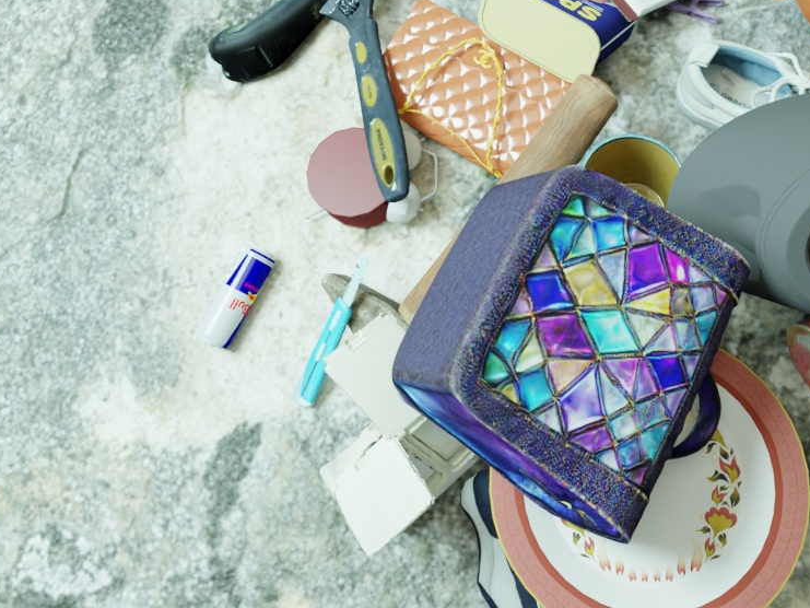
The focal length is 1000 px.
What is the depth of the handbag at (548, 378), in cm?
68.9
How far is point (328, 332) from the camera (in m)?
0.843
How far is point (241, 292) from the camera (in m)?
0.876
